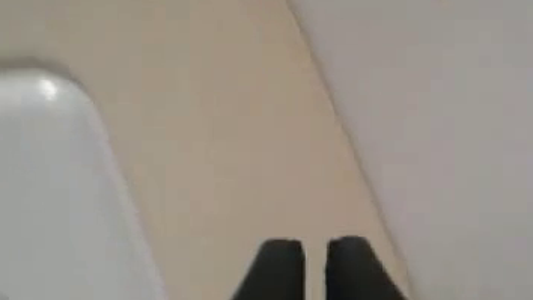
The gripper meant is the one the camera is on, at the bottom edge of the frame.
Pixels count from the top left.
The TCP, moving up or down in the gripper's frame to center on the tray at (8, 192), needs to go 10.7cm down.
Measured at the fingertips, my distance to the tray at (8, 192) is 29.7cm.
